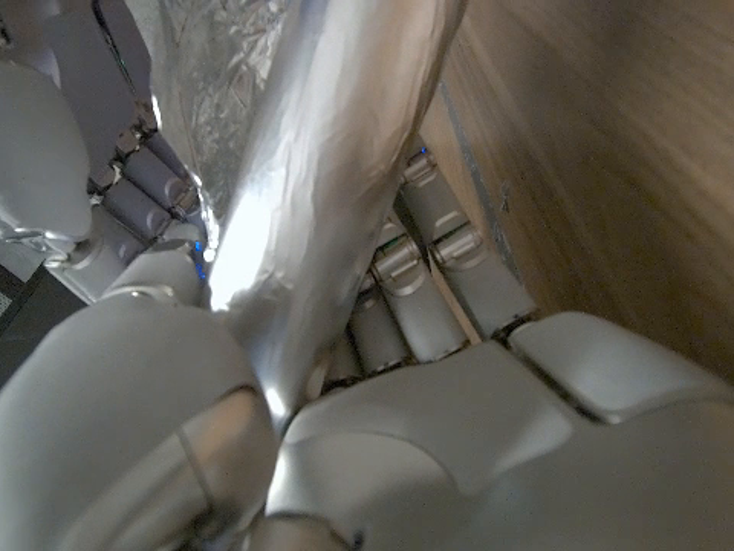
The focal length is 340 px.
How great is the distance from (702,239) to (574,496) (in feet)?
0.359

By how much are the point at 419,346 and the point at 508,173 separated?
0.207 m

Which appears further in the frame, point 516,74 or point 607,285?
point 516,74

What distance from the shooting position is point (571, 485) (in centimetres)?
5.0

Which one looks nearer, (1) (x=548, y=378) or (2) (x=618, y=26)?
(1) (x=548, y=378)

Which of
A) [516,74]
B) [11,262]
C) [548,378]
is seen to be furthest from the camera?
[11,262]

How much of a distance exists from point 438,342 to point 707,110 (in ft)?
0.354

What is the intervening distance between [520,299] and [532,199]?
158mm

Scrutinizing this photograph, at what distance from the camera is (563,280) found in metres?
0.195

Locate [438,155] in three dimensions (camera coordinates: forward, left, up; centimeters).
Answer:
(49.4, -9.8, 15.6)

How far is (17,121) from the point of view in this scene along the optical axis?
0.366 ft

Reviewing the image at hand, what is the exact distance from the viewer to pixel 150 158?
0.189m

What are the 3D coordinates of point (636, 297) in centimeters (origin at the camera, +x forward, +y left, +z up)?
(14.4, -10.7, -0.8)

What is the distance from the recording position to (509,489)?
0.052m

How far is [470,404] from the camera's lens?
2.47 inches

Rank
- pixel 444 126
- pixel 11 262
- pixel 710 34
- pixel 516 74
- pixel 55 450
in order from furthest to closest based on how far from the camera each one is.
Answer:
pixel 11 262 → pixel 444 126 → pixel 516 74 → pixel 710 34 → pixel 55 450

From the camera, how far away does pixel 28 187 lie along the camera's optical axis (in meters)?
0.118

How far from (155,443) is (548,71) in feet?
0.787

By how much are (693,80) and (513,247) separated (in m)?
0.145

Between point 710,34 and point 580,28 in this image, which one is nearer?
point 710,34

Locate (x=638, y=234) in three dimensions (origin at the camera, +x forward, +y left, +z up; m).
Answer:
(0.142, -0.105, 0.014)

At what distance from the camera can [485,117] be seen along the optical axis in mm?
301

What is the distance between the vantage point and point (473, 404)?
6.3cm
